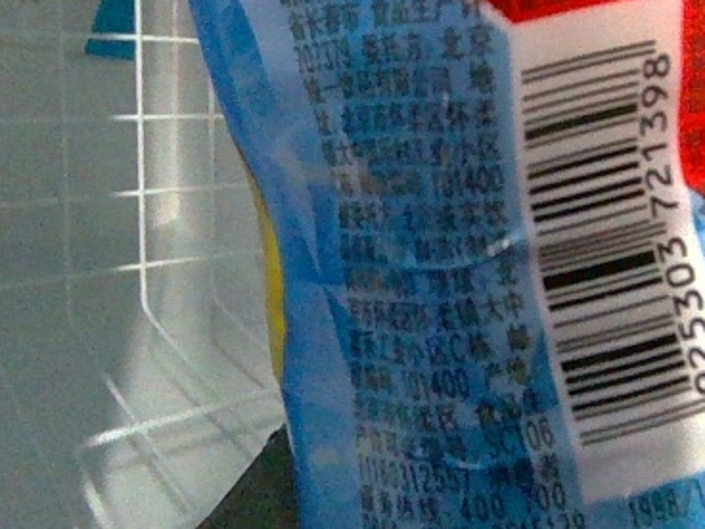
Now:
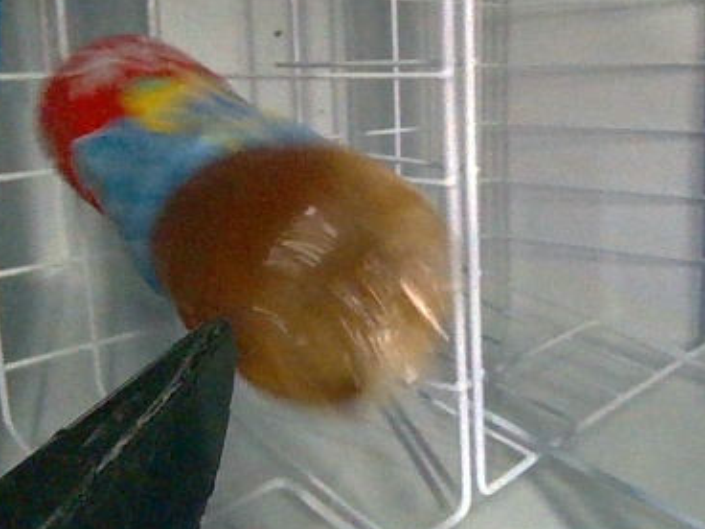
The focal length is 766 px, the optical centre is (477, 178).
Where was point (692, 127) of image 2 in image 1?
out of view
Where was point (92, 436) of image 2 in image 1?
on the gripper
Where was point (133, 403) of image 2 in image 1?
on the gripper
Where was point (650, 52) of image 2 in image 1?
hidden
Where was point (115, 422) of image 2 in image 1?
on the gripper
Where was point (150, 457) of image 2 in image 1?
on the gripper
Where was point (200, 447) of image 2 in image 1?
on the gripper
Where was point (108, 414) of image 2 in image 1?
on the gripper
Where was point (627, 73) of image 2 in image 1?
hidden
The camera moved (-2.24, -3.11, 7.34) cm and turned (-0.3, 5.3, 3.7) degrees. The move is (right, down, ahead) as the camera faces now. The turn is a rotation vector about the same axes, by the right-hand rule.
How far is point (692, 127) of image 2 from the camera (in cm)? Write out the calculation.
Same point in image 1: out of view, so can't triangulate
Depth ~ 44.0 cm
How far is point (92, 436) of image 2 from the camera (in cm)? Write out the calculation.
Same point in image 1: it moves with the camera, so can't triangulate
Depth ~ 7.7 cm
